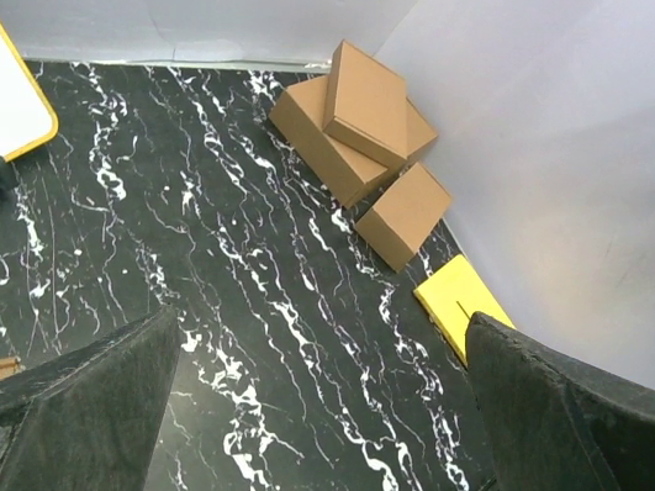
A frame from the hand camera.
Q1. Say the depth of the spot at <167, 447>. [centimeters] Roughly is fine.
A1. The spot at <167, 447> sits about 44 centimeters away.

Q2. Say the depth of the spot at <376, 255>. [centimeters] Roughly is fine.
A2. The spot at <376, 255> sits about 73 centimeters away.

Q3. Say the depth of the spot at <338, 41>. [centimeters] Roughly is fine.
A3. The spot at <338, 41> sits about 89 centimeters away.

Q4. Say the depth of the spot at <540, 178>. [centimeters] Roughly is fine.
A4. The spot at <540, 178> sits about 79 centimeters away.

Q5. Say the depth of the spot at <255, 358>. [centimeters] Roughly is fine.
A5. The spot at <255, 358> sits about 54 centimeters away.

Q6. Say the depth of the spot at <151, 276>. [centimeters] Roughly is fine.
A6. The spot at <151, 276> sits about 52 centimeters away.

